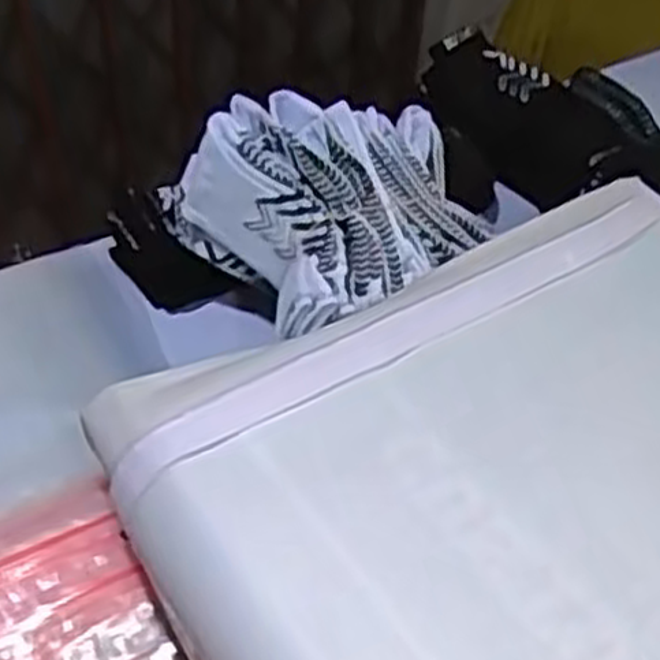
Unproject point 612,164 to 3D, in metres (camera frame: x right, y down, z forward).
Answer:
(0.229, -0.134, 0.841)

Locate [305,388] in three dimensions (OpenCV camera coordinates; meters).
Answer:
(-0.015, 0.036, 0.639)

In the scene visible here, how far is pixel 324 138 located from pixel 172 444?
277mm

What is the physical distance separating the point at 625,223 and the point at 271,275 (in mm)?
256

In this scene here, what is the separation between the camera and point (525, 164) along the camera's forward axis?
3.239 ft

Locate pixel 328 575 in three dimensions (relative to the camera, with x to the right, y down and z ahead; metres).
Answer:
(-0.001, 0.134, 0.564)

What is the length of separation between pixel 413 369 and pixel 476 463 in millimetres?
75

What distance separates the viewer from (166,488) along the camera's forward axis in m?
0.597

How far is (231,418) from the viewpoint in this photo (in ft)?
2.041

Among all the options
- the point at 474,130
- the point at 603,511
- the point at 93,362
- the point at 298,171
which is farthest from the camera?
the point at 474,130

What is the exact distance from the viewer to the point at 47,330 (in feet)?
2.662

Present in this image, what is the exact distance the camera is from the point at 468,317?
0.676m

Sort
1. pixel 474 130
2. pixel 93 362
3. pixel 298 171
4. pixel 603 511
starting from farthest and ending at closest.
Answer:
pixel 474 130, pixel 93 362, pixel 298 171, pixel 603 511

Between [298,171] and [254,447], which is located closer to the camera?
[254,447]

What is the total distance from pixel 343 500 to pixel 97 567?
6.88 inches

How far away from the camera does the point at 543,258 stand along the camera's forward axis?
721 mm

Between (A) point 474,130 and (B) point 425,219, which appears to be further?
(A) point 474,130

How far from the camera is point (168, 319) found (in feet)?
2.726

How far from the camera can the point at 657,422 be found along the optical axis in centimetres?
63.8

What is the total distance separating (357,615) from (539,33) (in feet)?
3.516

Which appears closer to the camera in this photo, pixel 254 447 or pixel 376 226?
pixel 254 447

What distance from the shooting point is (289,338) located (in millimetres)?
683

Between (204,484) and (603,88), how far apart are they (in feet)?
1.649
